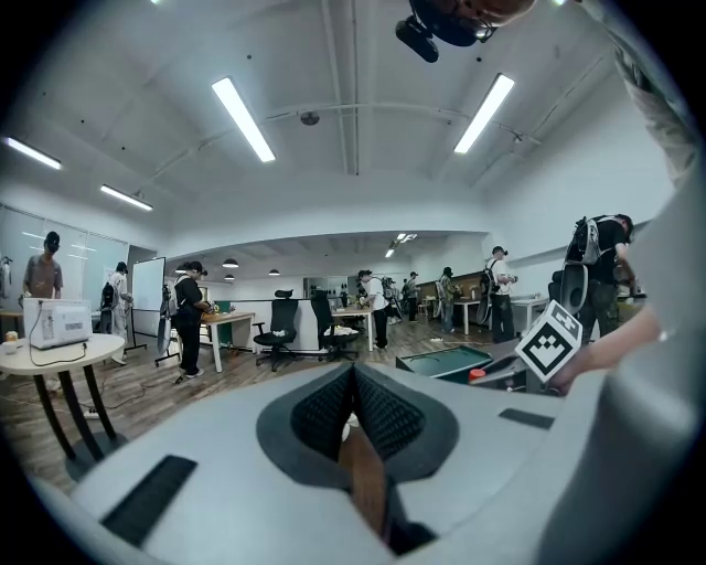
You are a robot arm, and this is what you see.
closer to camera: point [312, 351] or the red cap near [477, 375]? Answer: the red cap near [477, 375]
Tell me if the box near [438, 359] is beyond 0.68 metres from the camera. Answer: no
From where this photo was taken, how far away is point [284, 215]? Answer: approximately 2.97 metres
